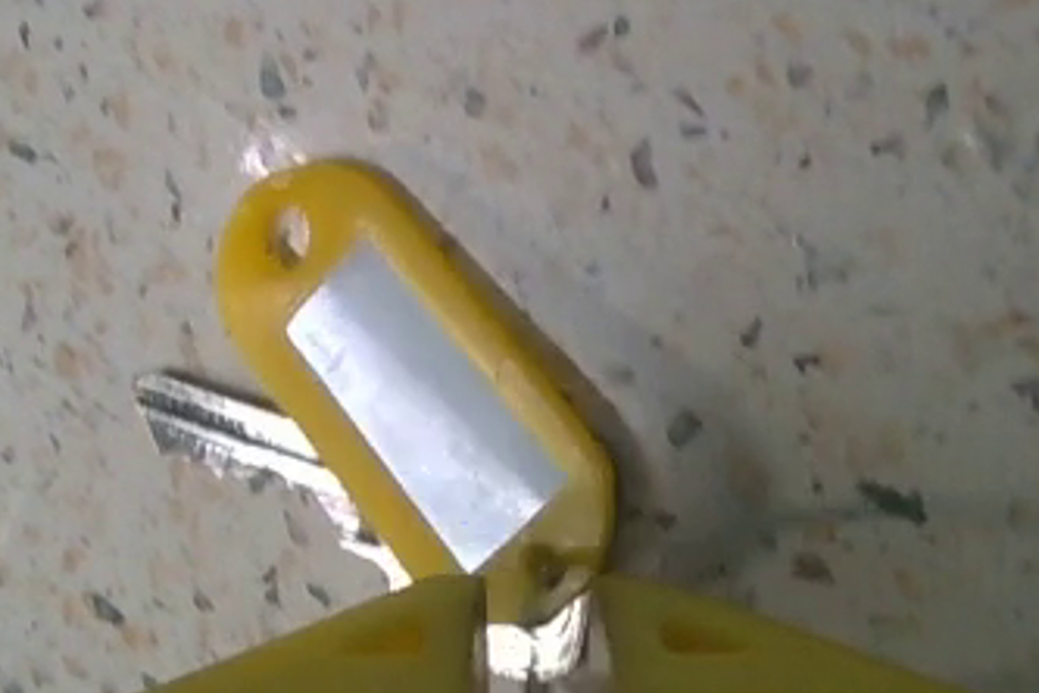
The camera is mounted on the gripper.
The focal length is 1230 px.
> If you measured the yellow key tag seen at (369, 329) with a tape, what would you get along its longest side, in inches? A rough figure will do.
Around 2 inches, longest side.
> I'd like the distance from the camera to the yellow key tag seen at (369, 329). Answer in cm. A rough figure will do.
Depth: 12 centimetres.
